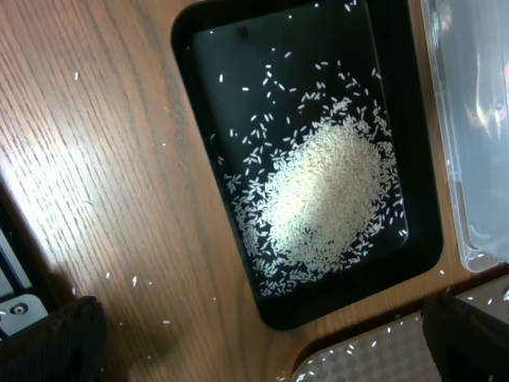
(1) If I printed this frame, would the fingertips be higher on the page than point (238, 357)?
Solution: Yes.
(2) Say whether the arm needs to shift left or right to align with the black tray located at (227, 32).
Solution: Left!
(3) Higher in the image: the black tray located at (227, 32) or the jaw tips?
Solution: The black tray located at (227, 32) is higher in the image.
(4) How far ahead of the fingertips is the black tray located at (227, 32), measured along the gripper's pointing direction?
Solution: 0.235 meters or so.
